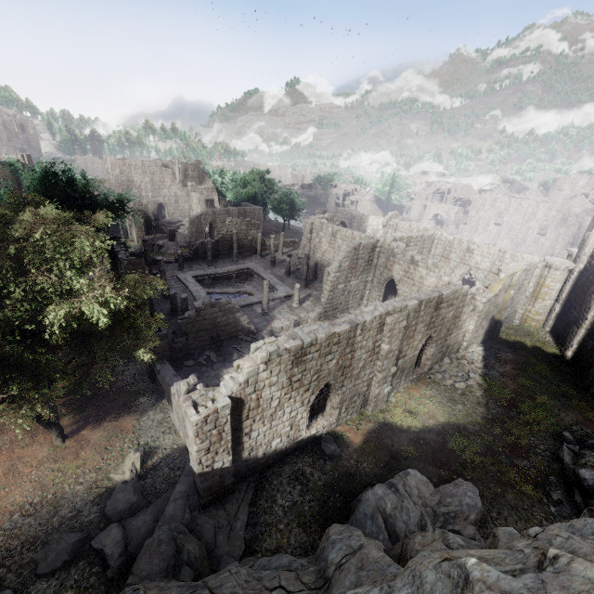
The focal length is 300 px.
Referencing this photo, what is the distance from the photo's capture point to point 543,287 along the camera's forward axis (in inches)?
1017

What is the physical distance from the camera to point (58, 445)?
14750 mm

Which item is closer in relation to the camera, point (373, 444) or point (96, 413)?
point (373, 444)

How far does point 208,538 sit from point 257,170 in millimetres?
73540

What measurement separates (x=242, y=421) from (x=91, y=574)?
7.01 m

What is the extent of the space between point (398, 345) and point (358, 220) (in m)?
41.3

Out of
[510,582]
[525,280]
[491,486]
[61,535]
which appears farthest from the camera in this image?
[525,280]

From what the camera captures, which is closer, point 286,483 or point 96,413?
point 286,483

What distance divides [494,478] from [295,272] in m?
27.6

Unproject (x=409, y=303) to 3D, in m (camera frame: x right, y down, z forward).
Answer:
(5.81, 0.36, 15.29)

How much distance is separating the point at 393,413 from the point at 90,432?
54.0 ft

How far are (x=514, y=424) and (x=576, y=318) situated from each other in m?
12.9

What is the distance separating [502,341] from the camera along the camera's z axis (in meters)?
24.6

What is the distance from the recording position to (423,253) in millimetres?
32281

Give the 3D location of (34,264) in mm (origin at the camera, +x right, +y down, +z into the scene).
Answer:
(-9697, -1219, 10984)

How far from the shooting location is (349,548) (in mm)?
7980

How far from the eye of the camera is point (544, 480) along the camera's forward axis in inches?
537

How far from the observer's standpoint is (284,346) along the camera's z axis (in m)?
11.2

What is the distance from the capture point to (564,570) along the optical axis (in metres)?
4.16

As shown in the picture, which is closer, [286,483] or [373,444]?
[286,483]

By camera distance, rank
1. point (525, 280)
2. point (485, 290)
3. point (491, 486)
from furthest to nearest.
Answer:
point (525, 280) → point (485, 290) → point (491, 486)

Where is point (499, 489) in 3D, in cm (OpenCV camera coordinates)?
(891, 847, 1305)

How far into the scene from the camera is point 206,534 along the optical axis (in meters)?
10.9
